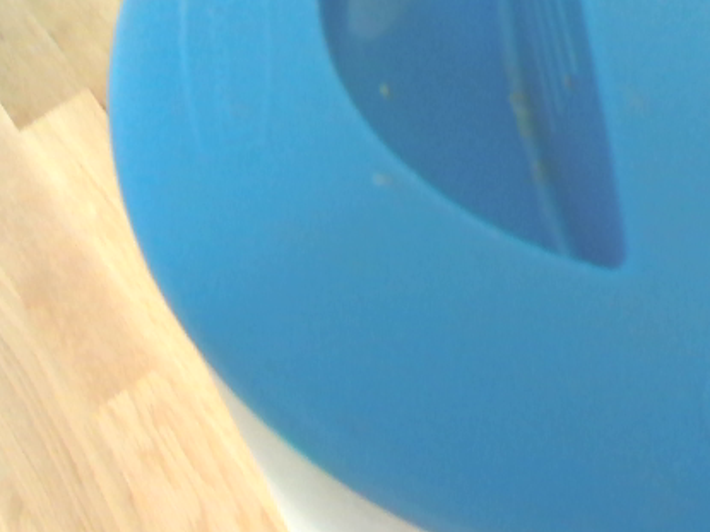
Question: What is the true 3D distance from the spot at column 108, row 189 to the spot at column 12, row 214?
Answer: A straight line from the spot at column 108, row 189 to the spot at column 12, row 214 would be 2.4 inches long.

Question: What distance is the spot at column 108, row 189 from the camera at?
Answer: The spot at column 108, row 189 is at a depth of 24.6 inches.

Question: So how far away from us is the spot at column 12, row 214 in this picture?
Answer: Along the camera's viewing axis, the spot at column 12, row 214 is 24.9 inches out.

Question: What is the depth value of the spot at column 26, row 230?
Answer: The distance between the lens and the spot at column 26, row 230 is 24.6 inches.

